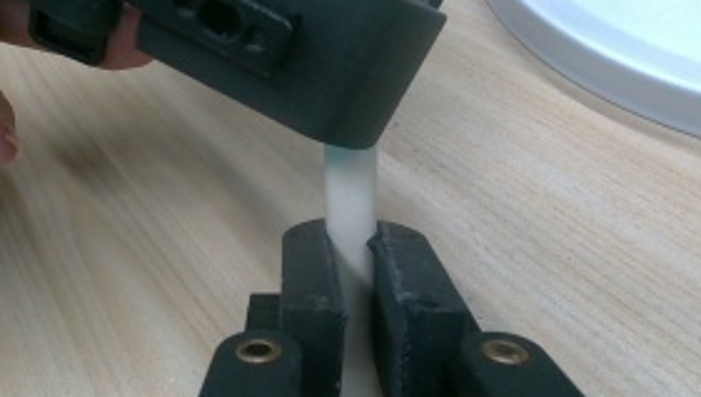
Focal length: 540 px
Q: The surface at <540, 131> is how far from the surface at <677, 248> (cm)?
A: Roughly 4.4 centimeters in a straight line.
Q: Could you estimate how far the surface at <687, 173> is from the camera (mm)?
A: The camera is 137 millimeters from the surface at <687, 173>.
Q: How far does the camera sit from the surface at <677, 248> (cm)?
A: Its depth is about 12.6 centimeters.
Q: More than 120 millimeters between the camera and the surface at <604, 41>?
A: Yes
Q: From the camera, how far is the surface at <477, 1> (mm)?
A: The depth is 184 millimeters.
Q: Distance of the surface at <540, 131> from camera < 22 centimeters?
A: Yes
